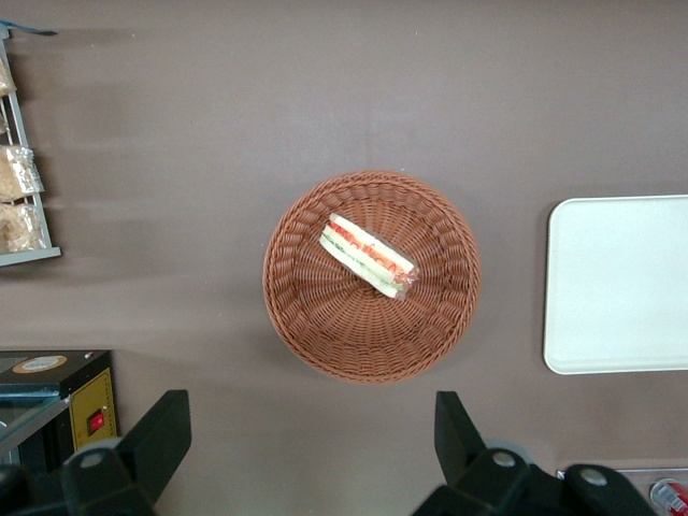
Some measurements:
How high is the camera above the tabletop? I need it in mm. roughly 608 millimetres
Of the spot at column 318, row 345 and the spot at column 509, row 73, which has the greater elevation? the spot at column 318, row 345
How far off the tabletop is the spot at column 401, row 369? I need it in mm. roughly 50 millimetres
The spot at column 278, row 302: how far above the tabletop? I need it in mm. roughly 49 millimetres
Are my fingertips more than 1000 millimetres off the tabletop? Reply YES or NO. NO
